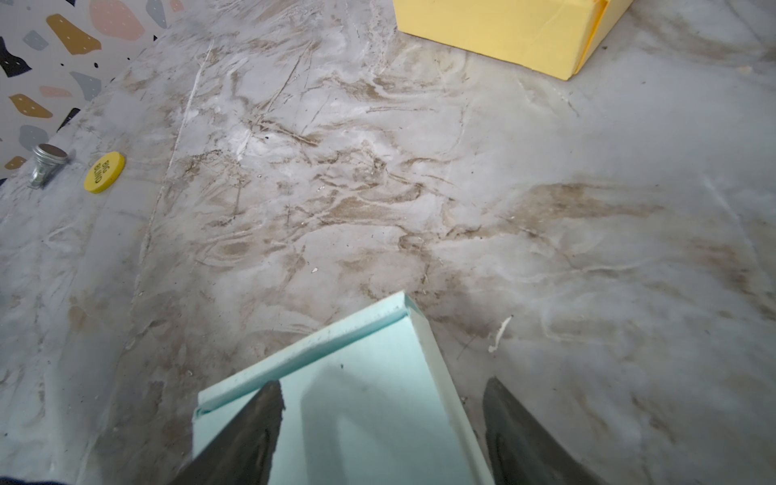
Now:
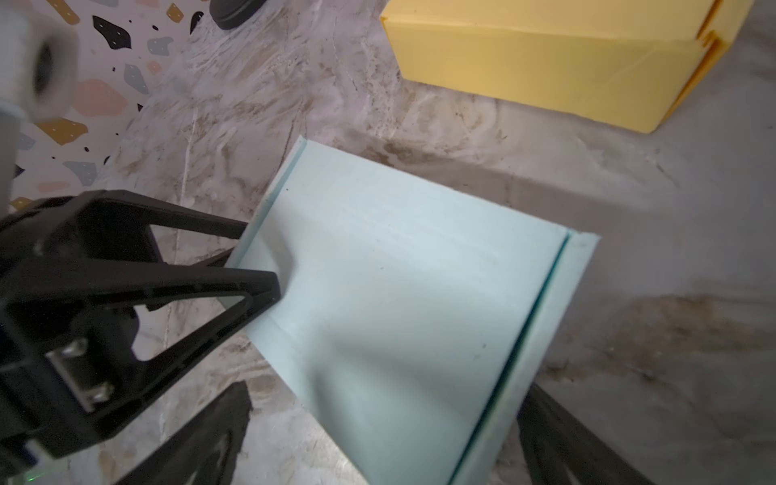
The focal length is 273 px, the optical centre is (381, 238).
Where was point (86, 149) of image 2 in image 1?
[96, 65]
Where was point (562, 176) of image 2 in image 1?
[503, 107]
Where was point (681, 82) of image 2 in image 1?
[582, 32]
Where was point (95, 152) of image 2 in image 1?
[104, 71]
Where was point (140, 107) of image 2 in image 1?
[155, 38]
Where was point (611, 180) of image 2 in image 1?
[536, 110]
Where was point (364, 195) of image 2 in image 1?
moved
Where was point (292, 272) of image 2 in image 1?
moved
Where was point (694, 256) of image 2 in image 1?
[578, 159]
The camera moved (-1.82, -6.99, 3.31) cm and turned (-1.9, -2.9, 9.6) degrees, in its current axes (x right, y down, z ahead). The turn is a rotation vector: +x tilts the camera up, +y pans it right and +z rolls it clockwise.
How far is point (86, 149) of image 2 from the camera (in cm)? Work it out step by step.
Same point in image 1: (96, 65)
Lens distortion: small, but non-square pixels can throw off triangulation
Depth by eye ≈ 43.2 cm
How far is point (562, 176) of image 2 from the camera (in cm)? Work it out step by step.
Same point in image 1: (503, 107)
Lens distortion: small
Corrected for the turn = (503, 107) rotated by (1.9, 2.9, -9.6) degrees = (497, 72)
Disparity in y = 72 − 176 = -104 px
Pixels from centre = 72 − 238 = -166 px
Depth = (focal length × move down − pixels from centre × move ahead) / disparity = (273 × (-6.99) − (-166) × 3.31) / (-104) = (-1908.27 − (-549.46)) / (-104) = -1358.81 / (-104) = 13.1 cm
